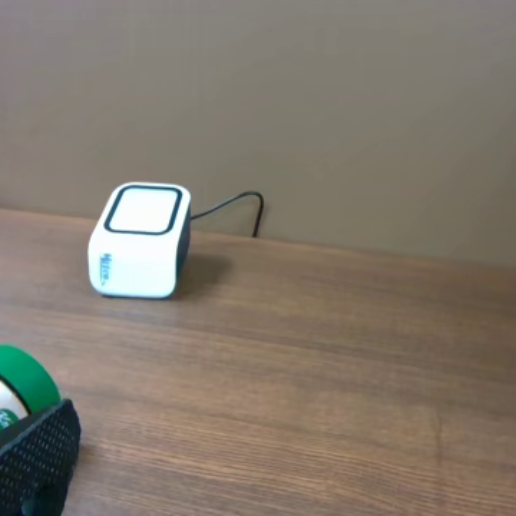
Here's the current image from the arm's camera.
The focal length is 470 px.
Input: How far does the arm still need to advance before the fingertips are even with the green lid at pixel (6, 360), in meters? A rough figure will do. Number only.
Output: 0.16
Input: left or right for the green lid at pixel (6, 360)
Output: left
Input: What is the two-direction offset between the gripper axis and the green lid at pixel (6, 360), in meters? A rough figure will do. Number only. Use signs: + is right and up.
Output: -0.18, -0.11
